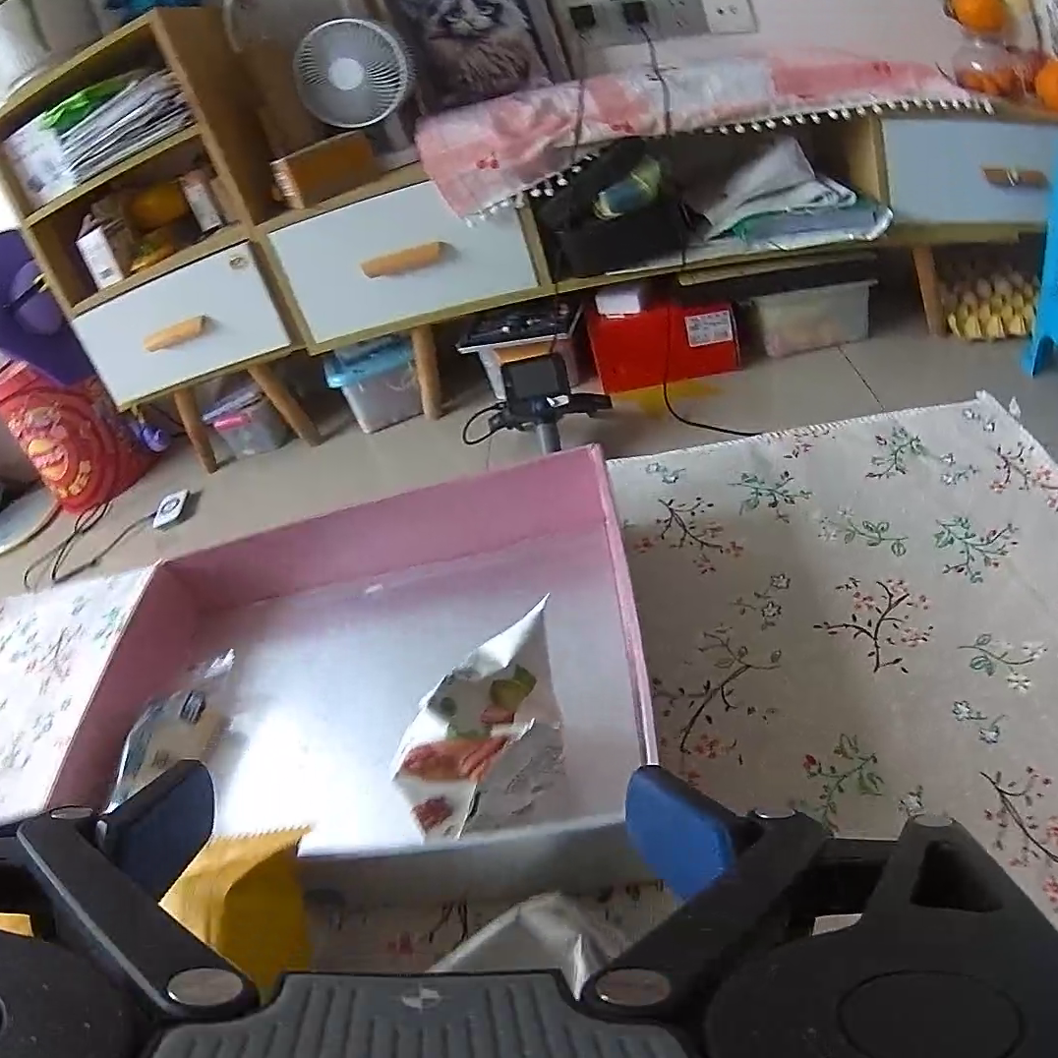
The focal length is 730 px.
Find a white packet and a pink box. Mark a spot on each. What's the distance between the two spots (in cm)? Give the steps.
White packet: at (483, 744), depth: about 22.1 cm
Pink box: at (341, 616), depth: about 37.1 cm
Offset in the image plane: about 7.0 cm
Depth offset = 37.1 - 22.1 = 15.0 cm
Distance = sqrt(offset in the image plane^2 + depth offset^2) = sqrt(7.0^2 + 15.0^2) = 16.6 cm
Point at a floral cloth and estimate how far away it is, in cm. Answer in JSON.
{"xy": [888, 616], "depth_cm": 26.1}
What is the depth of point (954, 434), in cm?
32.2
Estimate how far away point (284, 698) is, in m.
0.341
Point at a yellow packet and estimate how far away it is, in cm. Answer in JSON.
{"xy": [237, 900], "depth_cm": 19.7}
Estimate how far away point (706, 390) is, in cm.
99.7
